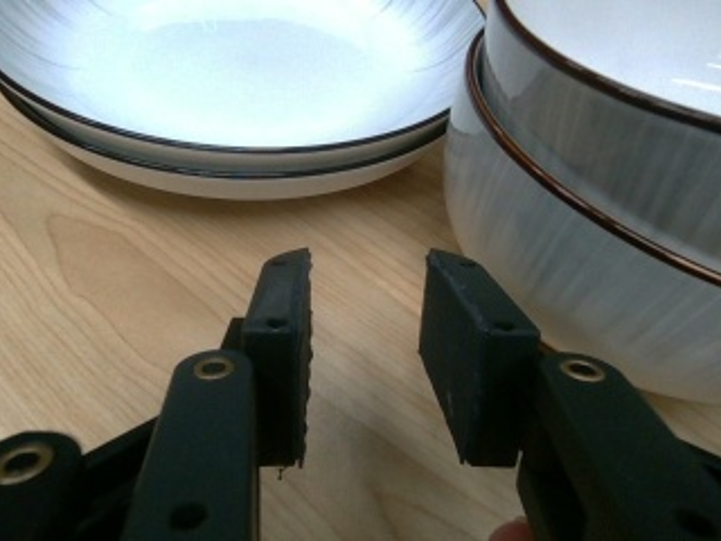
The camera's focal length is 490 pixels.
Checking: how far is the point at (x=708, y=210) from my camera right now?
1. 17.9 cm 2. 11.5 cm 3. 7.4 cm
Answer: 3.
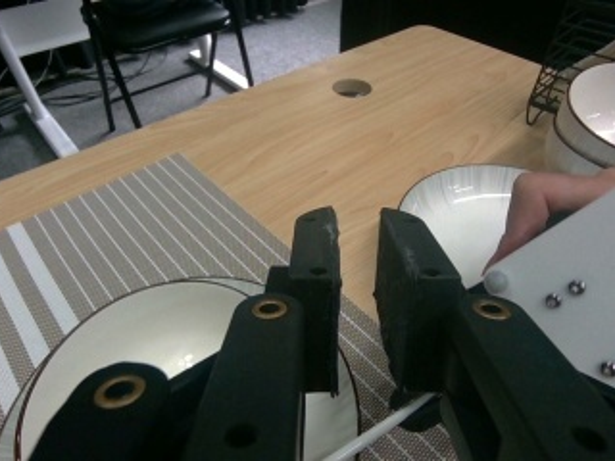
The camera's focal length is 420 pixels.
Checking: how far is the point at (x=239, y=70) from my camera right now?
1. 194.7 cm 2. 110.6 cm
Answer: 1.
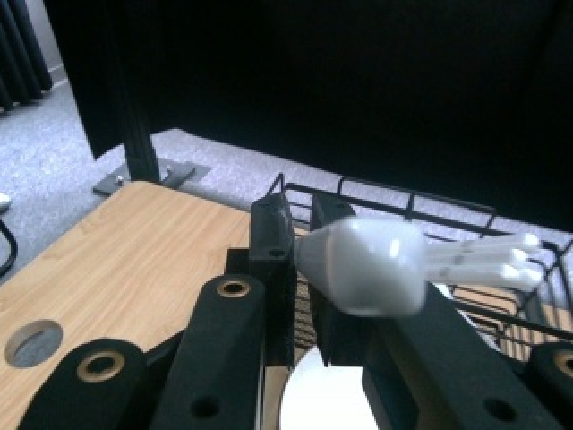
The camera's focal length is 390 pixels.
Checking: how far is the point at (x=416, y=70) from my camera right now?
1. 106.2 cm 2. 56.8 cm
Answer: 1.
